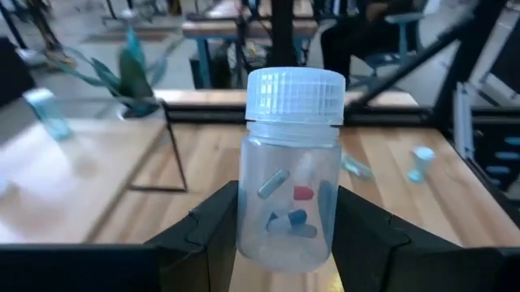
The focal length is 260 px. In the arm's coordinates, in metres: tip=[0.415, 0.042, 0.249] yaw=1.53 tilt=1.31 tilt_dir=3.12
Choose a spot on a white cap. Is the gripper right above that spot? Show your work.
White cap: at (295, 94)
Going straight down, the gripper lands at: (285, 194)
Offset right in the picture ≈ 0.002 m
Offset up in the picture ≈ -0.003 m
Picture right, in the arm's axes = (cos(yaw), sin(yaw)) = (cos(1.53), sin(1.53)) = (0.041, 0.999)
Picture up, in the arm's axes = (-sin(yaw), cos(yaw)) = (-0.999, 0.041)
Move = offset right · picture right + offset up · picture up = 0.002 · (0.041, 0.999) + (-0.003) · (-0.999, 0.041) = (0.003, 0.002) m
New position = tip + move = (0.415, 0.042) + (0.003, 0.002) = (0.418, 0.044) m
Distance to move = √(0.003² + 0.002²) = 0.004 m
Lined up (within 0.02 m)? 0.004 < 0.02, so yes
